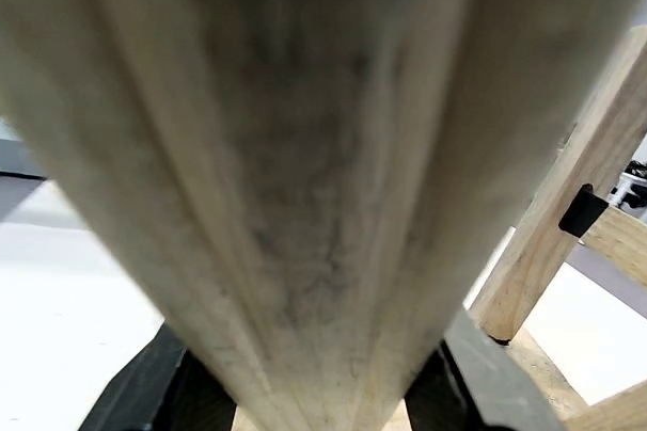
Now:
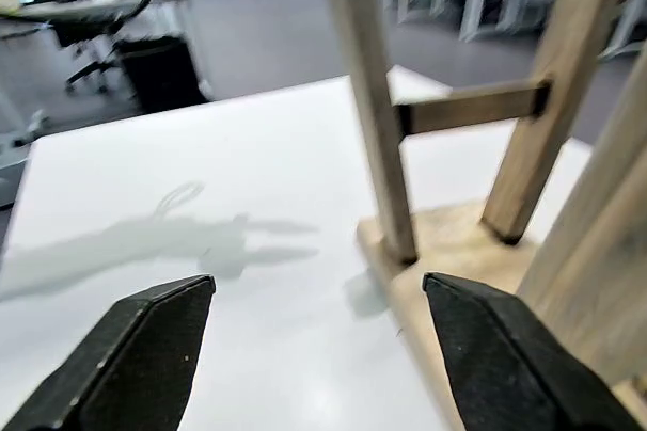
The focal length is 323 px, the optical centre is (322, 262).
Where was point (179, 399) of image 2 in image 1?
on the gripper
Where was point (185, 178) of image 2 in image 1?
hidden
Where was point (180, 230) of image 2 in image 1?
hidden
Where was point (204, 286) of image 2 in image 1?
on the gripper
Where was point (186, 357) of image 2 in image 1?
on the gripper
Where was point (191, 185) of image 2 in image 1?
hidden
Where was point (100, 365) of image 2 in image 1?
on the gripper
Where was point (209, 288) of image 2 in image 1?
on the gripper
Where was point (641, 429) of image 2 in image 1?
on the gripper
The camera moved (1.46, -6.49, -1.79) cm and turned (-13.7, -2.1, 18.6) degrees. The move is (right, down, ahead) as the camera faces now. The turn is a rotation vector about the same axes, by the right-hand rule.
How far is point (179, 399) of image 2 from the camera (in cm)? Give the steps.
Match in image 1: it moves with the camera, so can't triangulate
Depth ≈ 7.8 cm
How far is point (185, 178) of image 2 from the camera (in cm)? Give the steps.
Match in image 1: hidden, so can't triangulate
Depth ≈ 41.9 cm
